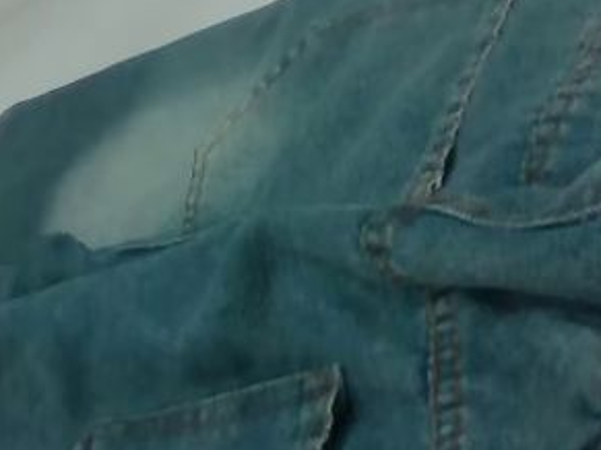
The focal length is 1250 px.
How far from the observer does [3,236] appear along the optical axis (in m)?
0.580

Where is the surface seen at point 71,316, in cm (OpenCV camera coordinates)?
(-7.5, 3.0, 40.9)

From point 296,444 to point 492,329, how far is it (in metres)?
0.064

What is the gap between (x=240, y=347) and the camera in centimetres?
35.0

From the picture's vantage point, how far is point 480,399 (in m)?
0.280

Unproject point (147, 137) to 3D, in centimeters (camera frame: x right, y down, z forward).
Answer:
(-6.5, -3.7, 53.0)

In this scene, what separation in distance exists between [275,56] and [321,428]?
204 millimetres

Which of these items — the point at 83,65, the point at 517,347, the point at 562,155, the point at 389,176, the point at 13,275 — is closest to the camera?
the point at 517,347

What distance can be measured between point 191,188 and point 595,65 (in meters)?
0.184

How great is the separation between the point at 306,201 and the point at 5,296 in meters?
0.141

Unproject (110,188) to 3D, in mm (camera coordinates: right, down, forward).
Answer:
(-80, -15, 525)

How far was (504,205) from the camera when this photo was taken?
0.958 ft

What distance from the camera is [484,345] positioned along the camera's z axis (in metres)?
0.285

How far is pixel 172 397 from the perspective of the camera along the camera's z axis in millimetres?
370

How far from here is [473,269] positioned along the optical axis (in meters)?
0.287

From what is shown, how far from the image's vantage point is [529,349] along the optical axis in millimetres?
276

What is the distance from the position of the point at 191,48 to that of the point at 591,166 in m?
0.285

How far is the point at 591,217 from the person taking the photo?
0.272 m

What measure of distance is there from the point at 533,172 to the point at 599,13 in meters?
0.054

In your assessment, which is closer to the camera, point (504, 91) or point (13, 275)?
point (504, 91)

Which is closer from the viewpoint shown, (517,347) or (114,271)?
(517,347)

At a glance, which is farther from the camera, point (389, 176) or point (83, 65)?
point (83, 65)

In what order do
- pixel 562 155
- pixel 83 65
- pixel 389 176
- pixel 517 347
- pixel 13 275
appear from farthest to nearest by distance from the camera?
pixel 83 65
pixel 13 275
pixel 389 176
pixel 562 155
pixel 517 347
